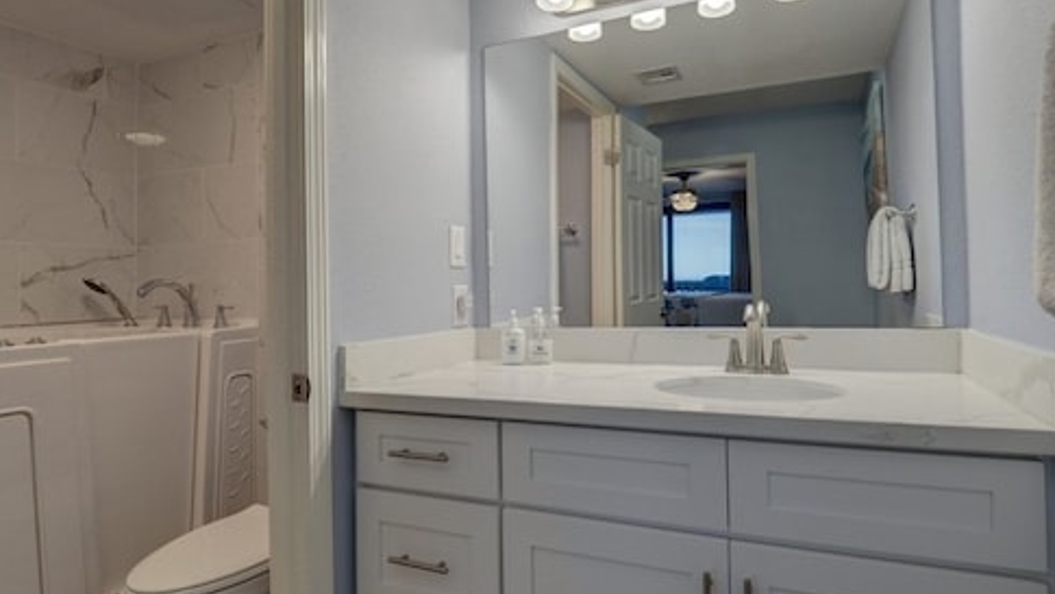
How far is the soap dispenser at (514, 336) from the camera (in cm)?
170.0
